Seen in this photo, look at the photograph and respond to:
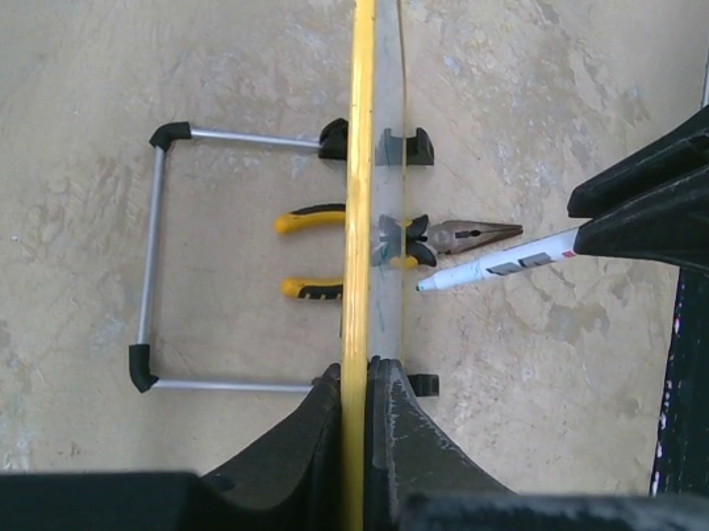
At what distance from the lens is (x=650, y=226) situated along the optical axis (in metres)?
0.17

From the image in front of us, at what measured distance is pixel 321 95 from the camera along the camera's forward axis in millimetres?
375

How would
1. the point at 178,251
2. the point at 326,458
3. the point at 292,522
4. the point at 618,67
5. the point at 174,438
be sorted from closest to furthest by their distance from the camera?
the point at 292,522 < the point at 326,458 < the point at 174,438 < the point at 178,251 < the point at 618,67

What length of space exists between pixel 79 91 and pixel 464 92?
0.24 meters

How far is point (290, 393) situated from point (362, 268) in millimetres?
221

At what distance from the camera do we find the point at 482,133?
390mm

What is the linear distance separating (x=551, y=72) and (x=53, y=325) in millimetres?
368

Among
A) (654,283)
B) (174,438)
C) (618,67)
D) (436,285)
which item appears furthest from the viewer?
(618,67)

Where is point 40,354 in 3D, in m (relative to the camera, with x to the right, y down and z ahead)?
(-0.168, 0.048, 0.314)

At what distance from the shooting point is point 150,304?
1.079 ft

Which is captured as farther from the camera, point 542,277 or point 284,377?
point 542,277

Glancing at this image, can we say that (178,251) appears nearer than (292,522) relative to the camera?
No

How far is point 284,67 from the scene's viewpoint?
0.37 metres

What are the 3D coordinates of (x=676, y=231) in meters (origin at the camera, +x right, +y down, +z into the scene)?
(0.104, -0.011, 0.174)

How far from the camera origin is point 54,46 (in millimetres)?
350

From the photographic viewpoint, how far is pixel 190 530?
35 mm

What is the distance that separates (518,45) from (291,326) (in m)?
0.26

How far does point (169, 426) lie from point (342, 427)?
24.0 centimetres

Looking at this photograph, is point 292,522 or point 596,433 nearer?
point 292,522

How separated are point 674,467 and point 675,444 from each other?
15 mm

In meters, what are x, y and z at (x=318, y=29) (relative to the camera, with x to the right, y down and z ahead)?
(-0.023, -0.158, 0.384)

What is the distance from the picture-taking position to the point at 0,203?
32.7 cm

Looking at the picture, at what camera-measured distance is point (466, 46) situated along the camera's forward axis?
402 millimetres
